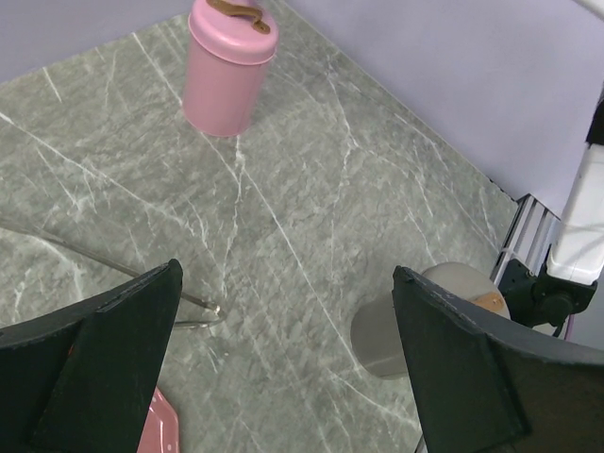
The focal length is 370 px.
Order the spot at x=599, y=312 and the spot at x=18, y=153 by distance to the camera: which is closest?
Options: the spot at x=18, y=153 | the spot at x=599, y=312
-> the spot at x=18, y=153
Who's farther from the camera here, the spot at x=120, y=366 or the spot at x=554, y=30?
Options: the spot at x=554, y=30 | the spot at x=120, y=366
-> the spot at x=554, y=30
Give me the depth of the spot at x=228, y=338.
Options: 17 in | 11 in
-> 17 in
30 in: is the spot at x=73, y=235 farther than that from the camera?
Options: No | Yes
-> No
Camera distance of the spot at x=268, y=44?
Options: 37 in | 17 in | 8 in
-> 17 in
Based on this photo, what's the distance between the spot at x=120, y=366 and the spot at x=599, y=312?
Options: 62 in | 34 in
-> 34 in
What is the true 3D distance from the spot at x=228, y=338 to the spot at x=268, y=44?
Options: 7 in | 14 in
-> 14 in
